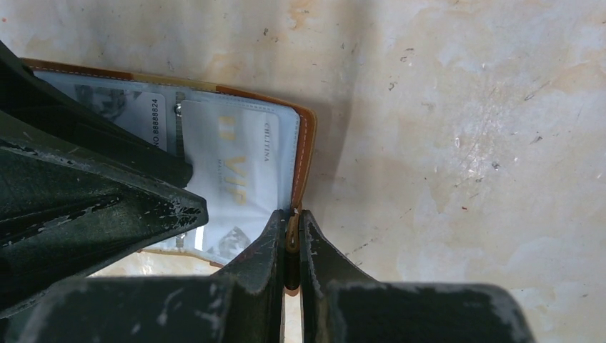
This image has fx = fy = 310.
How far is the point at <453, 126> from me, looking through this camera?
Somewhere near 12.9 cm.
The point at <98, 256> vs the point at <216, 151>, which is nearer the lens?
The point at <98, 256> is closer to the camera.
Is the point at <223, 45> nearer the camera than the point at <40, 174>, or is it the reverse?
the point at <40, 174>
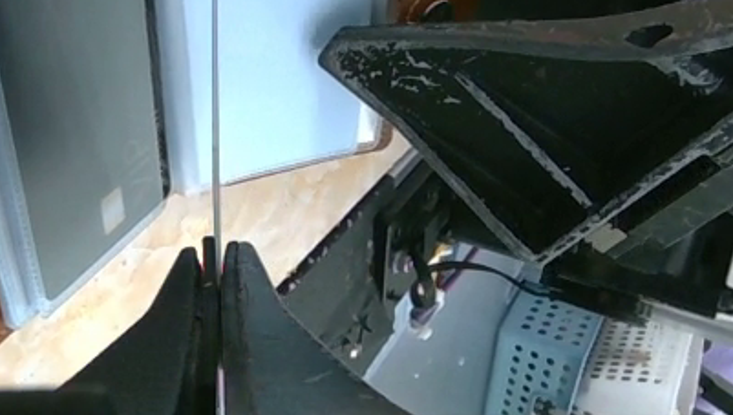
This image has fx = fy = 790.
How far is the point at <359, 79> from me, looking through this camera?
Somewhere near 21.5 cm.
The point at <143, 397> vs the point at <48, 66>, which is nearer the lens?
The point at <143, 397> is closer to the camera.
Is the point at <666, 132> nearer the camera than the point at <302, 295>, or is it the reverse?
the point at <666, 132>
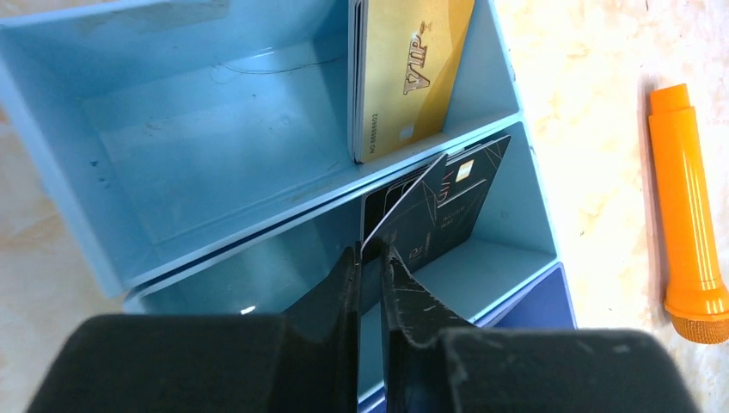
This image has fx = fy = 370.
How far is the point at <392, 285> from me, looking through this camera?
Somewhere near 10.0 cm.
The point at <370, 191> vs the point at <434, 264>, which is nearer the lens?
The point at <370, 191> is closer to the camera.
